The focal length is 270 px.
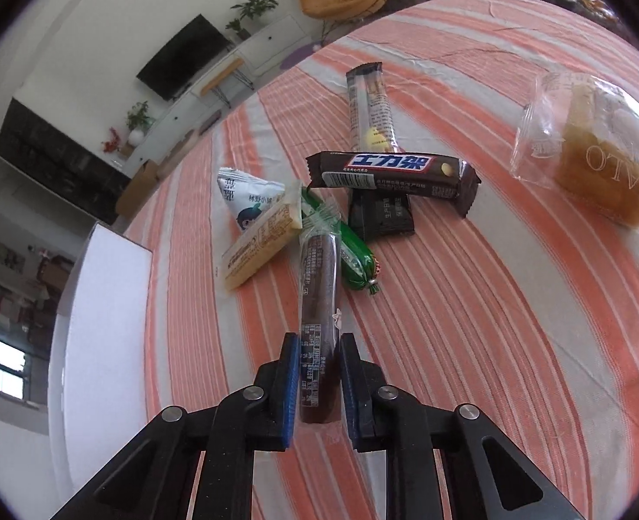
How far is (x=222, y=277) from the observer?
201mm

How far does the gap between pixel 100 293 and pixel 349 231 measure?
289 mm

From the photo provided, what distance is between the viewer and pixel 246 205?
201 mm

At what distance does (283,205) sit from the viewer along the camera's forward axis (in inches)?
6.72

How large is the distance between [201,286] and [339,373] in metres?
0.17

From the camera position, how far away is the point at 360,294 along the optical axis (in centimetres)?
15.0

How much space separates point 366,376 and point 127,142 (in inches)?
127.34

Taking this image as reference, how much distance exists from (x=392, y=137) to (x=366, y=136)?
0.062ft

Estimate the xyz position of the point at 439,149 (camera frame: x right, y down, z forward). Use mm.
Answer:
(84, -77, 161)

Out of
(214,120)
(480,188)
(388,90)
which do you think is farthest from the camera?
(214,120)

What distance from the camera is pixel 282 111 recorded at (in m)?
0.30

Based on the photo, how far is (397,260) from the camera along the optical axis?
0.482ft

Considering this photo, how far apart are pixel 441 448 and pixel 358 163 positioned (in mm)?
147

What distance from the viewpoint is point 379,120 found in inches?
7.35

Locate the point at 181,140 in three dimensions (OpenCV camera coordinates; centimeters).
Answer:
(-137.3, -120.9, 223.2)

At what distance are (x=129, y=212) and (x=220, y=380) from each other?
9.904ft

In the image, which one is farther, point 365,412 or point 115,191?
point 115,191

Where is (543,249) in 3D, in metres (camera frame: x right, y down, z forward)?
(0.117, -0.007, 0.103)

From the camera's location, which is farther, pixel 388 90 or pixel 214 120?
pixel 214 120

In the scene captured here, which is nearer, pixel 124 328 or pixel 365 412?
pixel 365 412

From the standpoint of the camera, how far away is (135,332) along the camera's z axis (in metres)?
0.26

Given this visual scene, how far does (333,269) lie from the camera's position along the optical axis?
126 millimetres

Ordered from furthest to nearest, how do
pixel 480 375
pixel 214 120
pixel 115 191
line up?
pixel 115 191, pixel 214 120, pixel 480 375
